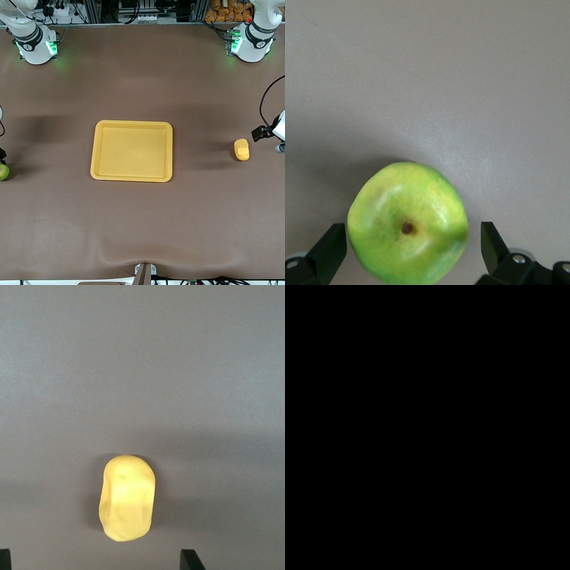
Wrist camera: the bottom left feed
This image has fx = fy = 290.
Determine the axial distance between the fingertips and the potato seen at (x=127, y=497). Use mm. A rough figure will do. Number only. 127
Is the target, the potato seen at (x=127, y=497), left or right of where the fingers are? right
